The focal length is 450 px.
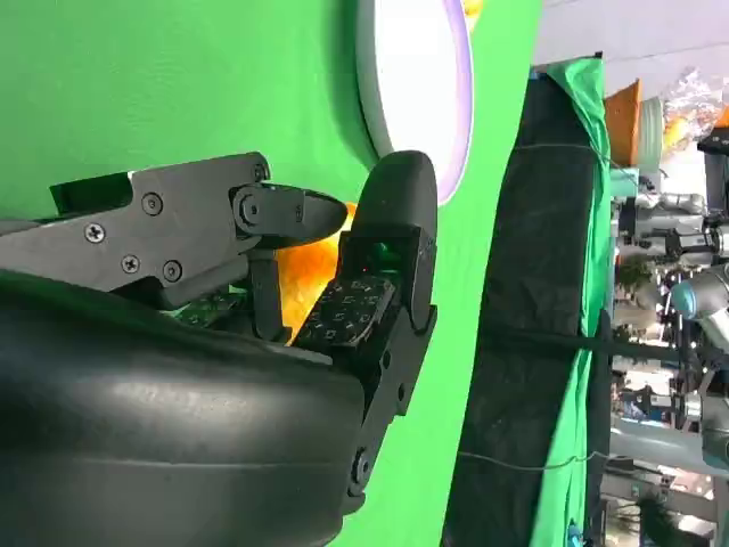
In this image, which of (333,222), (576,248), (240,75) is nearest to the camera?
(333,222)

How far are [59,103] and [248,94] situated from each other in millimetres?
83

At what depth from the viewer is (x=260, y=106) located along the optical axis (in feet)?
0.693

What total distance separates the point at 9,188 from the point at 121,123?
42 mm

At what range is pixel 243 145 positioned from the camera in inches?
8.08

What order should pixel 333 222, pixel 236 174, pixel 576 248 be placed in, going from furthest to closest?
pixel 576 248 > pixel 333 222 > pixel 236 174

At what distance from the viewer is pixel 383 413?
9.9cm

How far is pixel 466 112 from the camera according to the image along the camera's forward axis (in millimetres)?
392

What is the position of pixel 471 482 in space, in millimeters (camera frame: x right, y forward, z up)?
(248, 1038, -479)

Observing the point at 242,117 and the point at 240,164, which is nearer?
the point at 240,164

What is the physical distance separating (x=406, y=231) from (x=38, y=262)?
0.081 m

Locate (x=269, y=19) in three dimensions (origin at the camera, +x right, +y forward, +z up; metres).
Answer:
(-0.045, 0.210, 0.122)

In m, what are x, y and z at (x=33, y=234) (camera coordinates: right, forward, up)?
(-0.049, 0.065, 0.006)

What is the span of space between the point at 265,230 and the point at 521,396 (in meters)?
1.059

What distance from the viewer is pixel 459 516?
3.389 feet

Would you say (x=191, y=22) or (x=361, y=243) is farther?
(x=191, y=22)

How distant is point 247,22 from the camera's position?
0.199m

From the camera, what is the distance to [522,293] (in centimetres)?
110.8

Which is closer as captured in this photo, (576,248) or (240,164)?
(240,164)

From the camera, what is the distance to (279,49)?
217 millimetres

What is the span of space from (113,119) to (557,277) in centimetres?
108.8

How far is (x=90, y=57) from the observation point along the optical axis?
14.5cm
